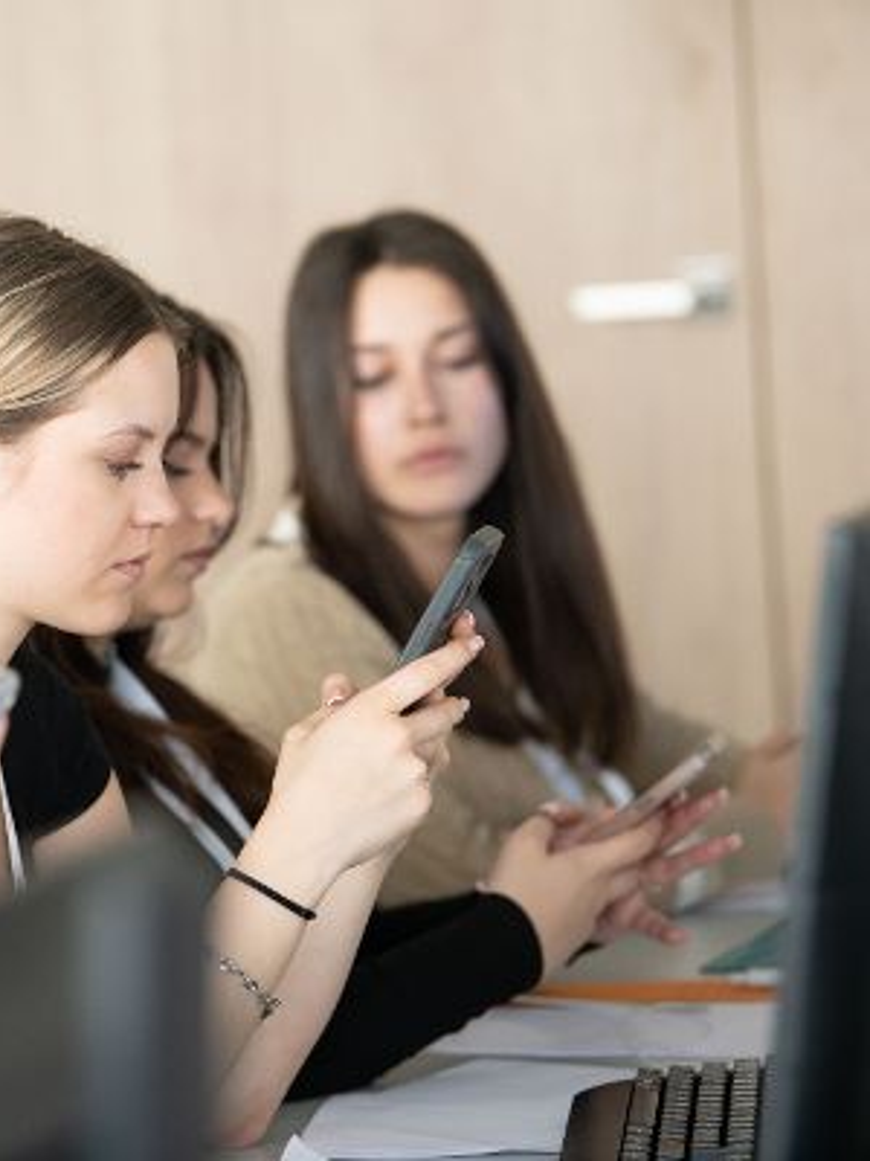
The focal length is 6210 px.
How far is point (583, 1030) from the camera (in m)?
3.561
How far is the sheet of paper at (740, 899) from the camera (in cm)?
392.7
